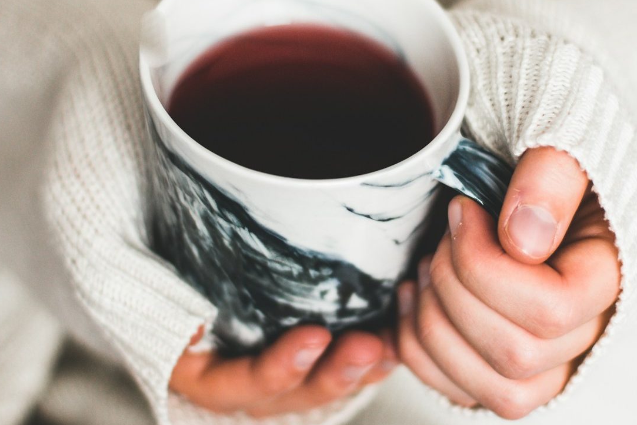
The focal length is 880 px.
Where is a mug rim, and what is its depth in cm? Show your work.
Location: (317, 182)
Edge pixels: (142, 75), (467, 69)
Size in pixels = sqrt((467 - 142)^2 + (75 - 69)^2) = 325 px
True size ≈ 8.1 cm
Depth = focal length * true size / size in pixels = 880 * 8.1 / 325 = 21.9 cm
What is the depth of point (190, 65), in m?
0.259
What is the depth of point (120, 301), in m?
0.262
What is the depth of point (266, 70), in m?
0.268
